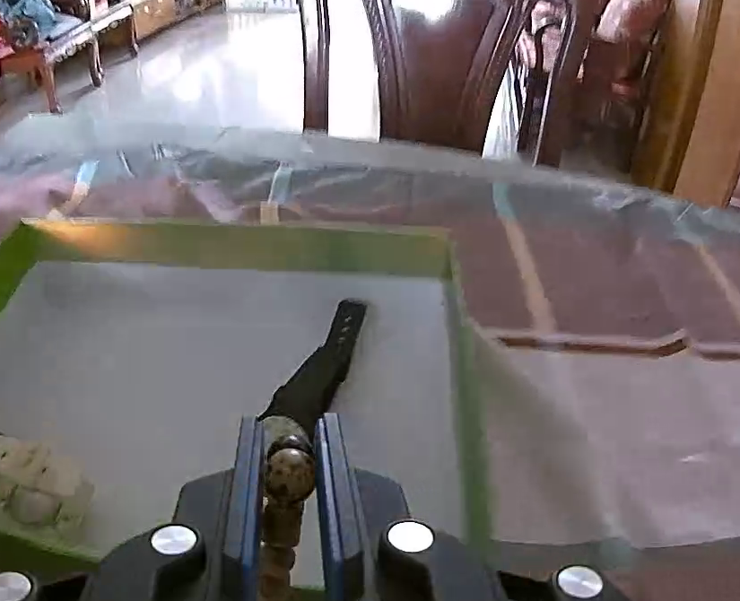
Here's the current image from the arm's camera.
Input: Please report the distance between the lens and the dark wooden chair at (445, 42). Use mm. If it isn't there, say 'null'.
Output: 762 mm
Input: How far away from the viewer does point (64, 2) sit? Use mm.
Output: 2529 mm
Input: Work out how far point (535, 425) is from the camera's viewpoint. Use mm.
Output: 300 mm
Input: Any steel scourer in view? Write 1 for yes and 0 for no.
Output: 0
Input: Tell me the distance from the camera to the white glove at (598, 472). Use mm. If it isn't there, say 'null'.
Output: null
